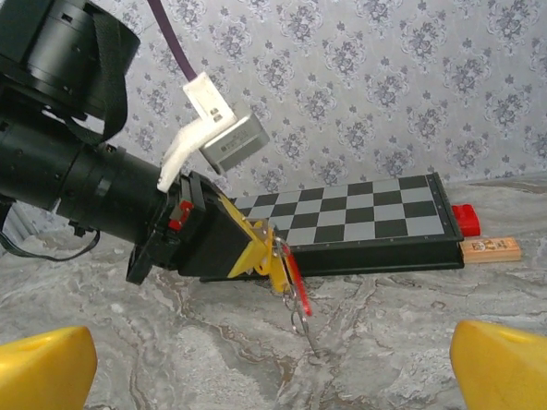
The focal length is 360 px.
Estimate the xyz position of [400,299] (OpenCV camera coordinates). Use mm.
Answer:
(145, 108, 413)

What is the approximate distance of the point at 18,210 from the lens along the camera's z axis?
0.878 metres

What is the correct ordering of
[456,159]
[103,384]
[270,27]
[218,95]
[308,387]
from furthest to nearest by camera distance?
[456,159] > [270,27] > [103,384] > [308,387] > [218,95]

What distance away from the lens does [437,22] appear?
1.729 ft

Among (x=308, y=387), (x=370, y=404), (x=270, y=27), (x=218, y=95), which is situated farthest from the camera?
(x=270, y=27)

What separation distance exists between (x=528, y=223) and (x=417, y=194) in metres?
0.142

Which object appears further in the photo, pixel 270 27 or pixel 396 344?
pixel 270 27

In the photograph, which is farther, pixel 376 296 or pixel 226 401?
pixel 376 296

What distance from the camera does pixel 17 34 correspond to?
0.626ft

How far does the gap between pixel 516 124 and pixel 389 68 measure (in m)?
0.222

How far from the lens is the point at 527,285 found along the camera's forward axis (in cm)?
38.7

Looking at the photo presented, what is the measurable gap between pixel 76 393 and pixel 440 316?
37.6 centimetres

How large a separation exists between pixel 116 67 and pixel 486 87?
21.79 inches

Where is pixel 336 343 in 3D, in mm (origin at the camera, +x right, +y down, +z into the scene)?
(67, 147, 382)

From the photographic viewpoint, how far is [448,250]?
0.427 meters

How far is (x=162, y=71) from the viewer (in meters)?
0.643

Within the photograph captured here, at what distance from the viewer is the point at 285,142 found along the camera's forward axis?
26.09 inches

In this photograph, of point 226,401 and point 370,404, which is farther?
point 226,401

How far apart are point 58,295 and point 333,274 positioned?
46.2 cm

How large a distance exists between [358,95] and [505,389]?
0.575 m

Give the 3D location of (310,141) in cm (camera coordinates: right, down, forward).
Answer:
(6.7, -11.4, 65.2)

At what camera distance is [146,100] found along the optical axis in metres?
0.676

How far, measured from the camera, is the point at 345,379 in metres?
0.344
